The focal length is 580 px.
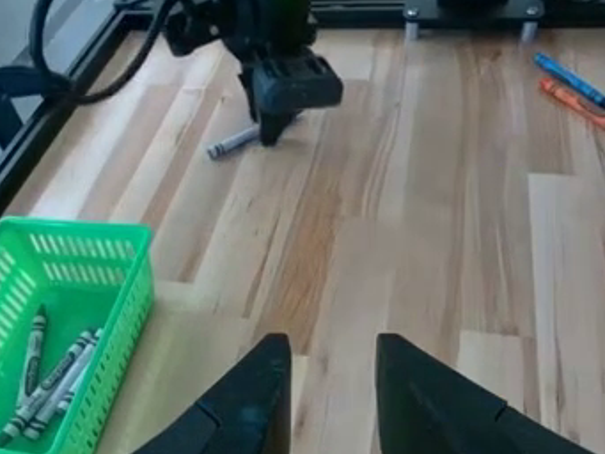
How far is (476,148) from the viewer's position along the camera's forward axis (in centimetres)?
45.7

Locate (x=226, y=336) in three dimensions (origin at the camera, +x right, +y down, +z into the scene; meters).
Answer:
(-0.049, 0.070, 0.363)

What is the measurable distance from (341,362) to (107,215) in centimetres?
22.6

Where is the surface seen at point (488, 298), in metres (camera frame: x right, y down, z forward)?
(0.117, 0.045, 0.361)

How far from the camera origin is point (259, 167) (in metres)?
0.468

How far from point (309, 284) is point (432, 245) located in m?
0.088

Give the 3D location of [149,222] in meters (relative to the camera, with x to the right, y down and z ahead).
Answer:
(-0.117, -0.003, 0.439)

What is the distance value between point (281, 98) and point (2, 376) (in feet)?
0.827

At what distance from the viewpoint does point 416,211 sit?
16.45 inches

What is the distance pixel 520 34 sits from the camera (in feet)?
1.828

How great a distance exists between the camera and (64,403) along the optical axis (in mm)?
330

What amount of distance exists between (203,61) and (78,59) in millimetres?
123

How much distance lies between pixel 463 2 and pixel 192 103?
27.4 cm

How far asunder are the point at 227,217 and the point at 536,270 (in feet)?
0.717

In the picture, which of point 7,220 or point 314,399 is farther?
point 7,220

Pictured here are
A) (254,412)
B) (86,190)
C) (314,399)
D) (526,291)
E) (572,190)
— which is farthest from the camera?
(86,190)

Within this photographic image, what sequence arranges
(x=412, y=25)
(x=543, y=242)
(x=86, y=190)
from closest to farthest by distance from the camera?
(x=543, y=242)
(x=86, y=190)
(x=412, y=25)

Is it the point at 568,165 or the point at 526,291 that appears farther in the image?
the point at 568,165

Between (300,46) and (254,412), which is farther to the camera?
(300,46)

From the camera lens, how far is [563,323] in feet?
1.129

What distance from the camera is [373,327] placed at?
1.167 feet

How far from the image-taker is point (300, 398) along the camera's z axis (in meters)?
0.328

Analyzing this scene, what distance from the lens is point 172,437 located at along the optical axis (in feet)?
0.210
